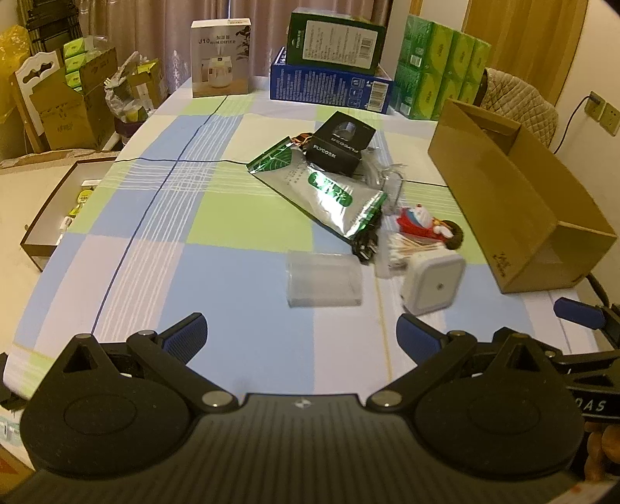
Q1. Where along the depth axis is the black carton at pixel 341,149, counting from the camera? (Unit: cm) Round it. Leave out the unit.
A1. 40

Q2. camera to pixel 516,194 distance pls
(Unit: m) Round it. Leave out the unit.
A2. 0.28

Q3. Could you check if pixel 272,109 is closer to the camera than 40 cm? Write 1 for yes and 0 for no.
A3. 0

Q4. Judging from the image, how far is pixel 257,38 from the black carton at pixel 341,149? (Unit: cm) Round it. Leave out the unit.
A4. 136

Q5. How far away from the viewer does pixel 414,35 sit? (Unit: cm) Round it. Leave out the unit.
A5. 50

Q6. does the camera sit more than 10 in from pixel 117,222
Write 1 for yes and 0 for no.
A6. 1

